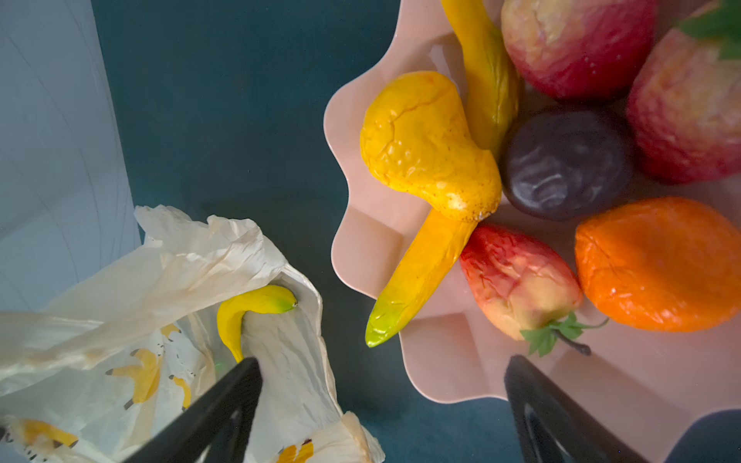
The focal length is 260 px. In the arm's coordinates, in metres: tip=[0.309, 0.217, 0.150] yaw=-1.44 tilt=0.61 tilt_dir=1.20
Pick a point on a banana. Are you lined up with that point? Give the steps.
Banana: pixel (416, 281)
Going straight down, the gripper lands at: (451, 282)
Gap right in the image: about -0.014 m
Gap up in the image: about 0.008 m
Image right, in the arm's axes = (cos(yaw), sin(yaw)) = (cos(-1.44), sin(-1.44)) = (0.130, -0.991)
Image up, in the arm's axes = (-sin(yaw), cos(yaw)) = (0.991, 0.130)
Move = gap right * image right + gap up * image up = -0.014 * (0.130, -0.991) + 0.008 * (0.991, 0.130) = (0.006, 0.015) m
New position = tip + move = (0.309, 0.217) + (0.006, 0.015) = (0.315, 0.232) m
Distance to move = sqrt(0.006^2 + 0.015^2) = 0.016 m
Lined up (within 0.02 m)? 0.016 < 0.02, so yes
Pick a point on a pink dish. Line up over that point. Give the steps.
Pink dish: pixel (361, 248)
Going straight down, the gripper lands at: (451, 282)
Gap right in the image: about -0.063 m
Gap up in the image: about 0.018 m
Image right, in the arm's axes = (cos(yaw), sin(yaw)) = (cos(-1.44), sin(-1.44)) = (0.130, -0.991)
Image up, in the arm's axes = (-sin(yaw), cos(yaw)) = (0.991, 0.130)
Move = gap right * image right + gap up * image up = -0.063 * (0.130, -0.991) + 0.018 * (0.991, 0.130) = (0.010, 0.065) m
New position = tip + move = (0.309, 0.217) + (0.010, 0.065) = (0.319, 0.282) m
Distance to move = sqrt(0.010^2 + 0.065^2) = 0.066 m
Lined up before moving (within 0.02 m)? 0.066 >= 0.02, so no
